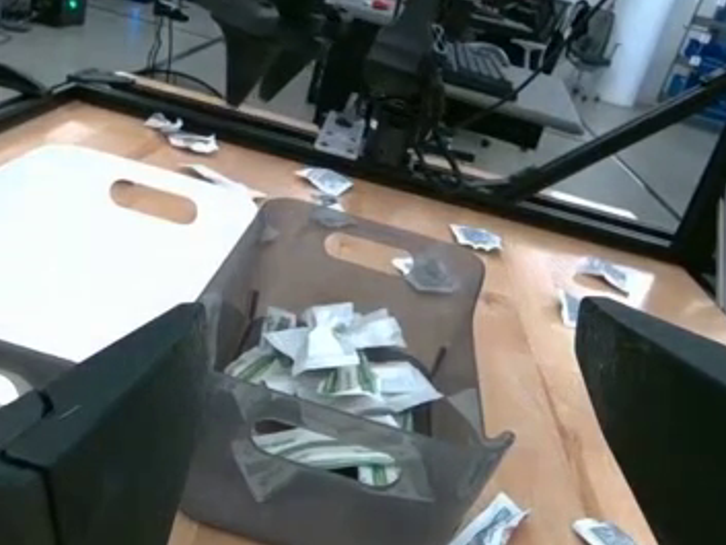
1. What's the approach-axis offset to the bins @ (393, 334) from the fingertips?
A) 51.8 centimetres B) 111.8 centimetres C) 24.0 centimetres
C) 24.0 centimetres
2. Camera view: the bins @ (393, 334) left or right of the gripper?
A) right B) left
A) right
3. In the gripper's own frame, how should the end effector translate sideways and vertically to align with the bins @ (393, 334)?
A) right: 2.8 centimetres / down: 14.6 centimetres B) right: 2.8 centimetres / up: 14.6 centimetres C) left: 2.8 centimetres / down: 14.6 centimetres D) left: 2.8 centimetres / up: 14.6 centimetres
A) right: 2.8 centimetres / down: 14.6 centimetres
